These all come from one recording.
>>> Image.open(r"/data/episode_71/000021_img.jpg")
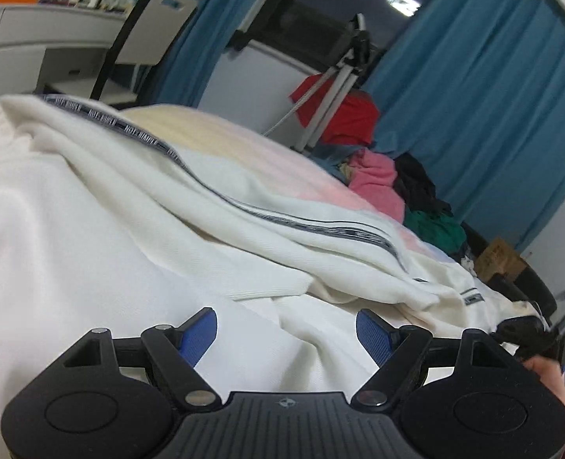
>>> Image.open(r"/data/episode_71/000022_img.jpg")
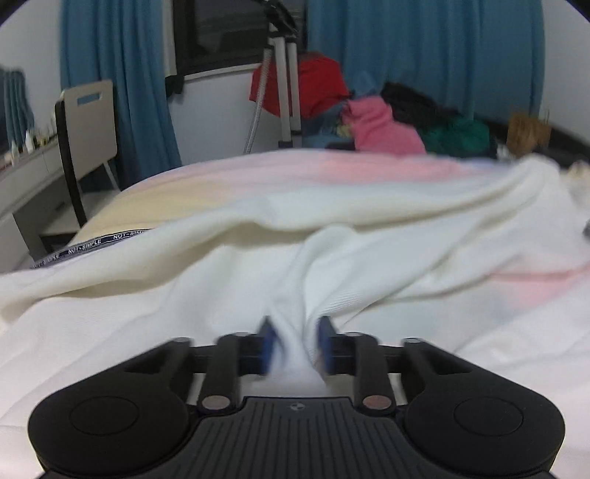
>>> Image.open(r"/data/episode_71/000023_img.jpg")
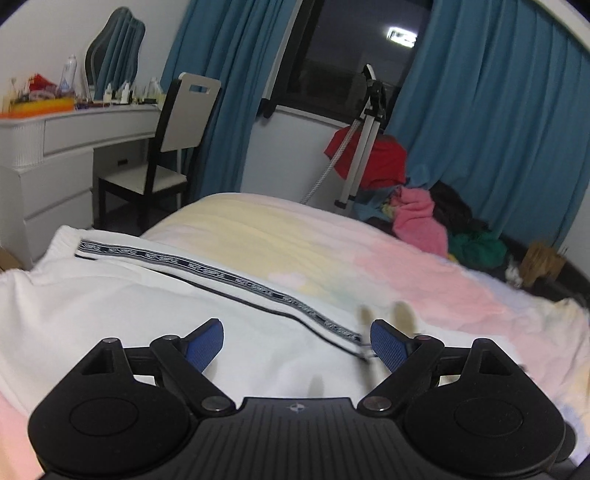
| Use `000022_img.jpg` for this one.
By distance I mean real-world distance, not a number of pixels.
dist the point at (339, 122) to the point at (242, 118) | 1.9 feet |
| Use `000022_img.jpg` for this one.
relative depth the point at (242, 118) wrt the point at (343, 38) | 1.0 feet |
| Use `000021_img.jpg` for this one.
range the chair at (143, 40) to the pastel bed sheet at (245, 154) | 3.2 feet |
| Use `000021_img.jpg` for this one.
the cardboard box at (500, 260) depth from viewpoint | 4.5 feet |
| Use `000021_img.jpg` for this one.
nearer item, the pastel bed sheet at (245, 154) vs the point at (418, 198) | The pastel bed sheet at (245, 154) |
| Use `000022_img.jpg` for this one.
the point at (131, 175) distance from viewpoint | 4.6 feet |
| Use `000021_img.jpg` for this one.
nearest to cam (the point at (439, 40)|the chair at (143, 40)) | The chair at (143, 40) |
